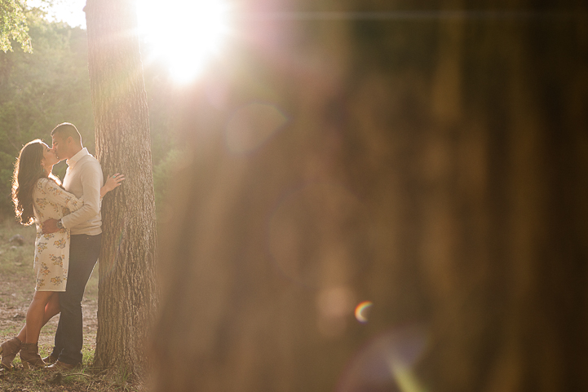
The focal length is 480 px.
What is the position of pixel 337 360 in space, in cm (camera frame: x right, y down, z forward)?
(5, 18, 52)

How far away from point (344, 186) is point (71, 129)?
4.84 m

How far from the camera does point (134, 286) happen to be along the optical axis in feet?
15.7

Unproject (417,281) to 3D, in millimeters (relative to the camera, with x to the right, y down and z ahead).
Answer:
(131, 91, 509)

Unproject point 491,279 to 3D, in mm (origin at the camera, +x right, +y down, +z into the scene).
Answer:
(205, 86, 498)

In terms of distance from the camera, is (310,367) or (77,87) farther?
(77,87)

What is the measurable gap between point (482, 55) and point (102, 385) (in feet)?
15.8

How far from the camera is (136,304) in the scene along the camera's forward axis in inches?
189

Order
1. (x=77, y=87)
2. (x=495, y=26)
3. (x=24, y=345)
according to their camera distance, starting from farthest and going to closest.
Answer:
(x=77, y=87) > (x=24, y=345) > (x=495, y=26)

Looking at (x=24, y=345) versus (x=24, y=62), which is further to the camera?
(x=24, y=62)

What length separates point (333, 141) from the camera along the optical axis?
534 mm

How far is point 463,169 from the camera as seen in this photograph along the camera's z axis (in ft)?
1.67

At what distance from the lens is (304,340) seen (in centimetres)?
53

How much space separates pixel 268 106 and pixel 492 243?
290 mm

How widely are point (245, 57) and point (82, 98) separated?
24625mm

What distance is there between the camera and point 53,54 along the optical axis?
2621 centimetres

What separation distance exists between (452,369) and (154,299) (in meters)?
4.77

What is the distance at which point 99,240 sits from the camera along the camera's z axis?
4814 mm

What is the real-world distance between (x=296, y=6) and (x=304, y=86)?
10 cm

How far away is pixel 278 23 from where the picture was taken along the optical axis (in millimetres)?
567

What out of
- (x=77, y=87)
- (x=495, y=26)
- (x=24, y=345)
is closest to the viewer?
(x=495, y=26)

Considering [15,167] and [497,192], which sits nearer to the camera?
[497,192]

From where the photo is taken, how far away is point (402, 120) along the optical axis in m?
0.52
